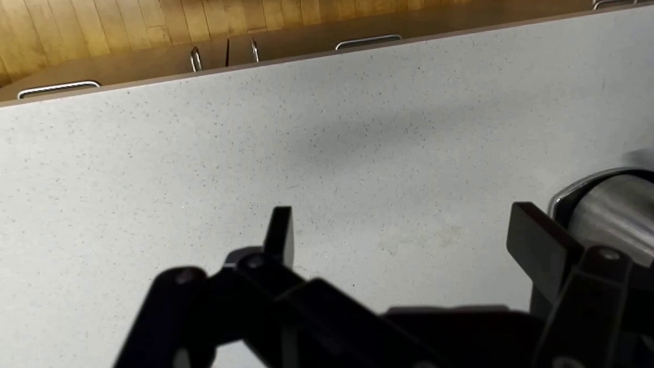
Where along the depth axis is the spot at pixel (x=158, y=19), counting from the camera? Give it in millimeters. Number only. -> 1176
Which one is more in the foreground, the spot at pixel (x=61, y=228) or the spot at pixel (x=192, y=30)? -> spot at pixel (x=61, y=228)
In this picture, how far from the camera is the spot at pixel (x=606, y=167)? Give it in millimeters. Number only. -> 639
From where this photo was taken, how far away is the spot at pixel (x=592, y=161)? Give it in millimeters. Number only. -> 628
quick q: the spot at pixel (x=109, y=47) under 700 mm from the cam? -> Nope
What distance is the spot at pixel (x=447, y=50) from the camera at? Give it in millimeters. Number only. -> 501
